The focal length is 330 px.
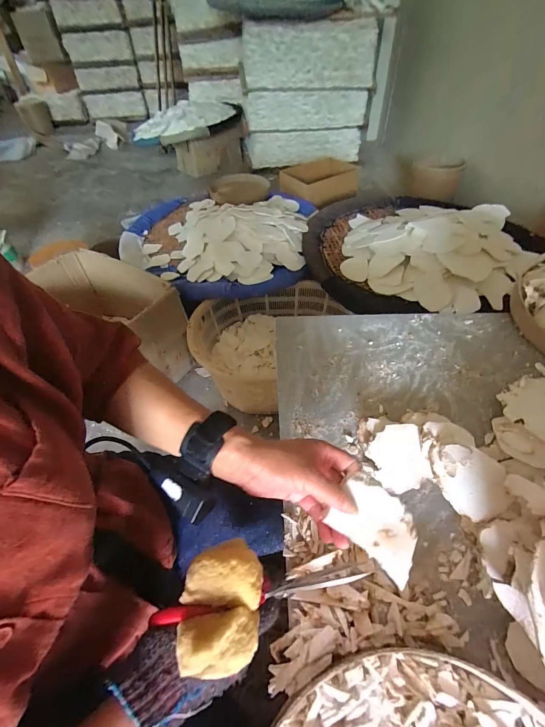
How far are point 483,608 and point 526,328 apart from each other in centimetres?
45.8

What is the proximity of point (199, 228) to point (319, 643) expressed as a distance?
1.391 m

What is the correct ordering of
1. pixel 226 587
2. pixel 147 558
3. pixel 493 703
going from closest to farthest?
pixel 226 587
pixel 493 703
pixel 147 558

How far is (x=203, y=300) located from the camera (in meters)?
1.138

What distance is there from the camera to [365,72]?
2175mm

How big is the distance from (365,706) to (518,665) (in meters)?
0.155

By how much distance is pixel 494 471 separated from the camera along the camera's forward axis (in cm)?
39.6

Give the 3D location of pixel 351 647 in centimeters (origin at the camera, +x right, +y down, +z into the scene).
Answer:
(7.3, 26.3, 30.2)

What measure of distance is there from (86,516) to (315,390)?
0.347 m

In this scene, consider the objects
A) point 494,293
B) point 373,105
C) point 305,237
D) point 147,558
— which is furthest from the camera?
point 373,105

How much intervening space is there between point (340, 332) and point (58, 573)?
0.494 meters

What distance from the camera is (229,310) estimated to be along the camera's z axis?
3.965 feet

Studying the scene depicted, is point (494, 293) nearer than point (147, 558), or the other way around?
point (147, 558)

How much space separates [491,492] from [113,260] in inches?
50.59

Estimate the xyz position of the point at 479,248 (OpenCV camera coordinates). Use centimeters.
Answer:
(67.4, -37.4, 106.4)

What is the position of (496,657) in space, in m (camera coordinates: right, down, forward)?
(0.211, 0.278, 0.308)

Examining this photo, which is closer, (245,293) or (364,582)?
(364,582)

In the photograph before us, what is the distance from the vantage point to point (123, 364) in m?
0.351

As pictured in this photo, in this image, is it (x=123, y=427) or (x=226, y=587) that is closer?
(x=226, y=587)

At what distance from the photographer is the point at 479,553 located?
0.349m

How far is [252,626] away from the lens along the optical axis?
0.805 ft

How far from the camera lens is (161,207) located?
5.726 ft

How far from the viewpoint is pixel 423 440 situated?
417 mm
